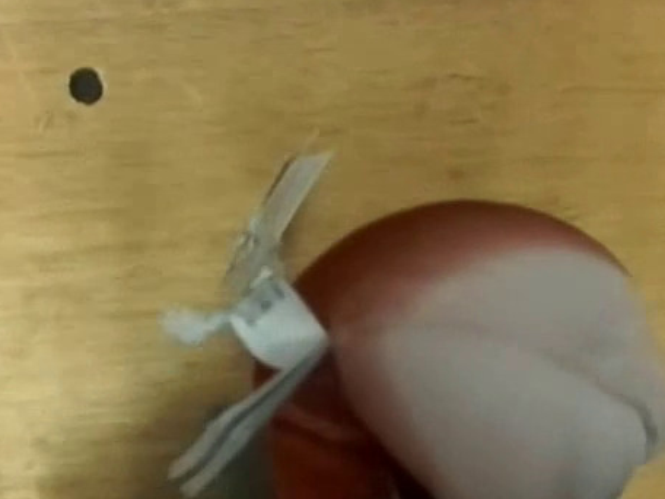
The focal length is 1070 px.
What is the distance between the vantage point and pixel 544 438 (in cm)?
14.5

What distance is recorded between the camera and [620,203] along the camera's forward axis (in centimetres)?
30.1

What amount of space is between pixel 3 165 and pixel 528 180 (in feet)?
0.46

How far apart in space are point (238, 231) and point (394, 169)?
0.148 feet

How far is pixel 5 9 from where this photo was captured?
0.27 m

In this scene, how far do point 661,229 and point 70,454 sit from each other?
0.577 feet

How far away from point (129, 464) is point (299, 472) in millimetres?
155

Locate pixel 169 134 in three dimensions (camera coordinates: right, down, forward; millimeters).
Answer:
(-43, -30, 283)

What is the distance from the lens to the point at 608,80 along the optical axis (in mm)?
295

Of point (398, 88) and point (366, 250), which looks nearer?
point (366, 250)

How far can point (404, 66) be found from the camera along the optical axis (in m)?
0.29

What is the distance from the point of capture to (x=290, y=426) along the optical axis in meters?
0.16

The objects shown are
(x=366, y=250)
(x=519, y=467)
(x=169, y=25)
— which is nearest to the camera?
(x=519, y=467)

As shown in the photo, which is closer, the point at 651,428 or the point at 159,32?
the point at 651,428

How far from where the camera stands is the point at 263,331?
16.1cm

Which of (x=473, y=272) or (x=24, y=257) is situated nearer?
(x=473, y=272)

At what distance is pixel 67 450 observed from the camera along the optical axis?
29.2 cm

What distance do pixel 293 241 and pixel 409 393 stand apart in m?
0.15

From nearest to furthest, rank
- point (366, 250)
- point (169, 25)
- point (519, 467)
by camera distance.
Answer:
1. point (519, 467)
2. point (366, 250)
3. point (169, 25)

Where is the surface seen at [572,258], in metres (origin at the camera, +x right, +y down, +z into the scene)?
(0.035, 0.002, 0.161)

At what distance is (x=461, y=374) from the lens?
149 millimetres

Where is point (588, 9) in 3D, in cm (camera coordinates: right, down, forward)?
(6.7, -6.2, 29.1)

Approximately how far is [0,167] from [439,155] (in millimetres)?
116
